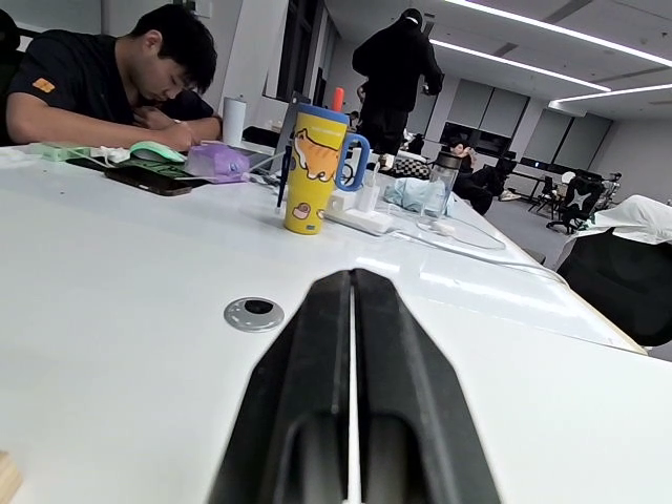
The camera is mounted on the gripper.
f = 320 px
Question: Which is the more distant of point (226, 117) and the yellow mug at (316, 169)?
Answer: Point (226, 117).

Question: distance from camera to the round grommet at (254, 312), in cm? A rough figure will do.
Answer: 32 cm.

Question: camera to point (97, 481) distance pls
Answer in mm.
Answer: 158 mm.

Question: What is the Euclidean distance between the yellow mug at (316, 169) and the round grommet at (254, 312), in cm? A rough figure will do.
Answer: 29 cm.

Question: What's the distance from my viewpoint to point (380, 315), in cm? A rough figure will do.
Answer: 7 cm.

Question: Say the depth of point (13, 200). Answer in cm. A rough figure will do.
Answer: 42 cm.

